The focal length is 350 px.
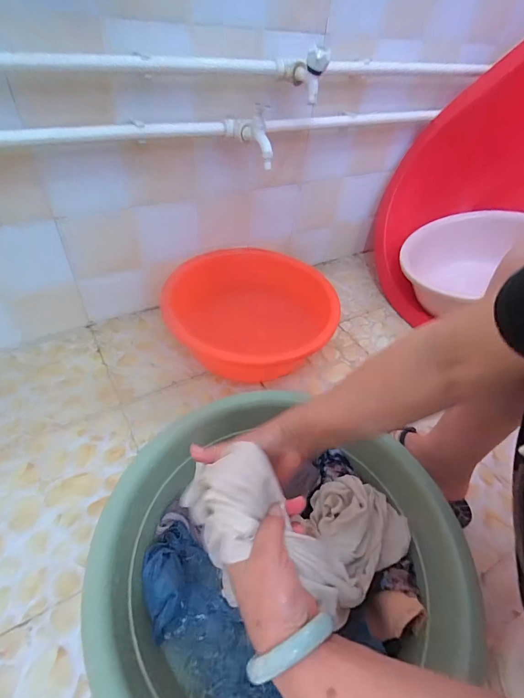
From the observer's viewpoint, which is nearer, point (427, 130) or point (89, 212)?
point (89, 212)

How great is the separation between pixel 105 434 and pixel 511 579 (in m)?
0.739

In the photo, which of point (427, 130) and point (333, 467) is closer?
point (333, 467)

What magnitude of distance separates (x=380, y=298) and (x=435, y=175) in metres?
0.365

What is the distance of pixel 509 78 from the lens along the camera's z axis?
30.56 inches

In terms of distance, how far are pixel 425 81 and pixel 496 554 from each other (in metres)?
0.997

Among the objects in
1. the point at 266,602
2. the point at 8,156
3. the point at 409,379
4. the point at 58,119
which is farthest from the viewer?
the point at 58,119

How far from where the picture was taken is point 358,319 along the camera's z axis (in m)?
0.984

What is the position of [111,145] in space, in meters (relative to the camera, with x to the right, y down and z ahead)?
(-0.252, -0.341, 0.594)

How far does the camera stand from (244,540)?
0.309 meters

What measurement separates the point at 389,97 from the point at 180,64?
51.2 cm

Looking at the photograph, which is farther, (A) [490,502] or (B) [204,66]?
(A) [490,502]

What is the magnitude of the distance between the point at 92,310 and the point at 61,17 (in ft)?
2.300

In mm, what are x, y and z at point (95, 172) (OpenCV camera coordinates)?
(-299, -316, 636)

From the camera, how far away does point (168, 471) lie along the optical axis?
512 millimetres

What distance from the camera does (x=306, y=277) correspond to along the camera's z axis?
880 mm

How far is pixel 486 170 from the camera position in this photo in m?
0.974

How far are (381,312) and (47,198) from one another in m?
0.839

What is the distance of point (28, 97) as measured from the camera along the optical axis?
1.839ft

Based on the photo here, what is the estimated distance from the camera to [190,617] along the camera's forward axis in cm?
48.2

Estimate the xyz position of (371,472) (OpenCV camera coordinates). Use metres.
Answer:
(0.170, 0.193, 0.552)

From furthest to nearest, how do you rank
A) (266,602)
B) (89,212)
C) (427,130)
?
(427,130) > (89,212) > (266,602)

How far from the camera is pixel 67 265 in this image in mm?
749
